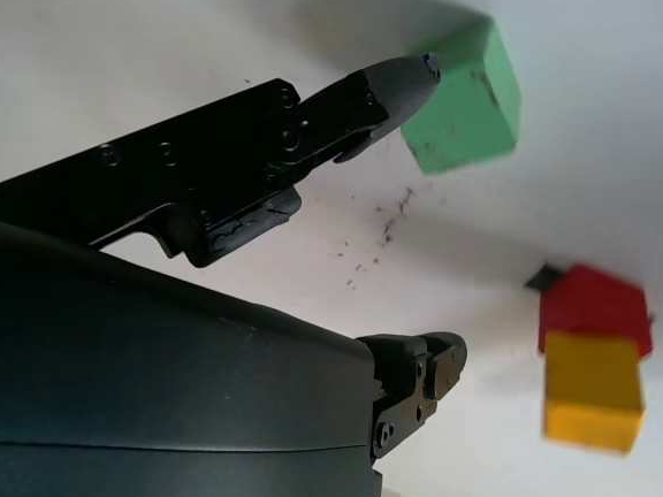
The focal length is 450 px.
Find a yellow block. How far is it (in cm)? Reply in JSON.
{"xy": [594, 406], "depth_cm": 23.3}
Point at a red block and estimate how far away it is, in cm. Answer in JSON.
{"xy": [588, 303], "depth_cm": 26.9}
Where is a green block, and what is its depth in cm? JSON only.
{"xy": [466, 124], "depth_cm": 19.8}
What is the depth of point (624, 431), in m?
0.236
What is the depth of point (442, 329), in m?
0.388
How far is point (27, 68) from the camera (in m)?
0.352
